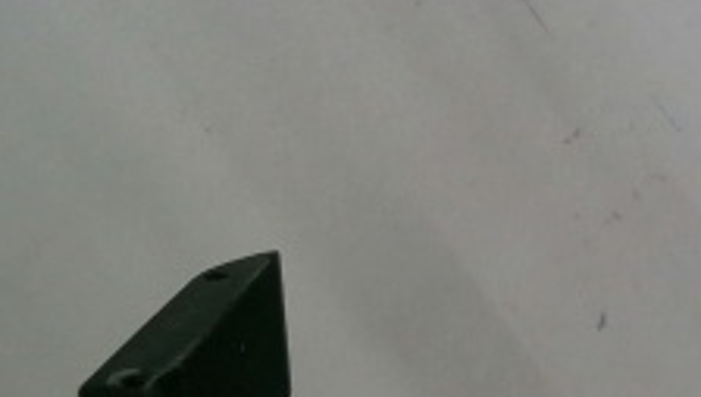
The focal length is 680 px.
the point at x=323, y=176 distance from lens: 20 centimeters
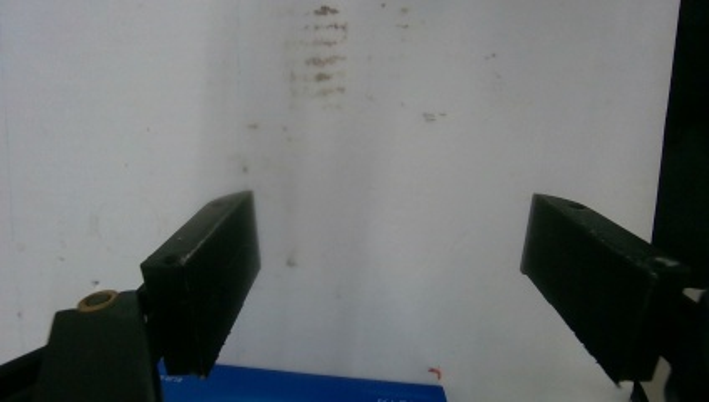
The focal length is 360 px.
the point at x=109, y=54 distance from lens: 26 centimeters
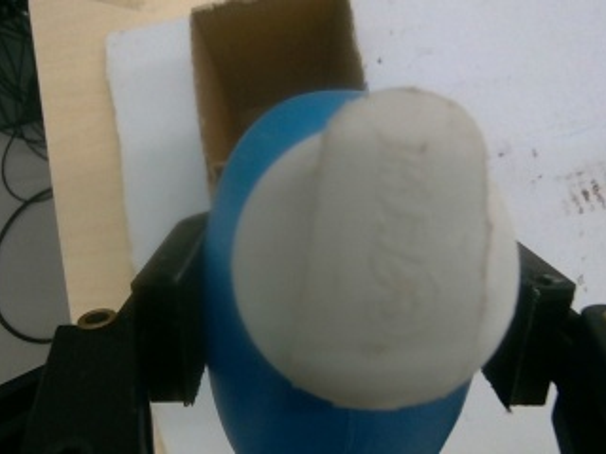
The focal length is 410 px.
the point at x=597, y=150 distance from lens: 40 centimeters
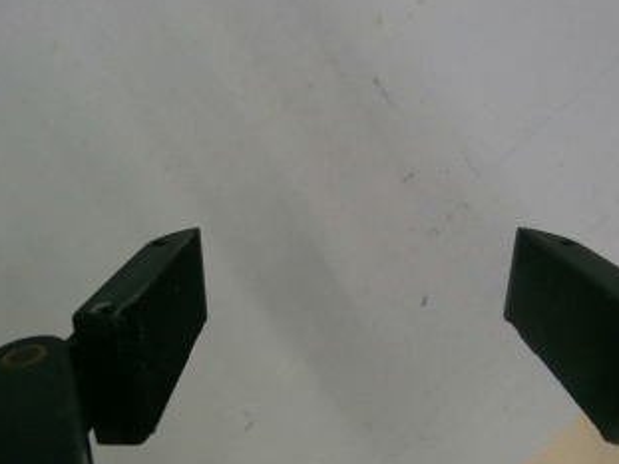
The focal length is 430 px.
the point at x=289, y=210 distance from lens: 19 centimeters
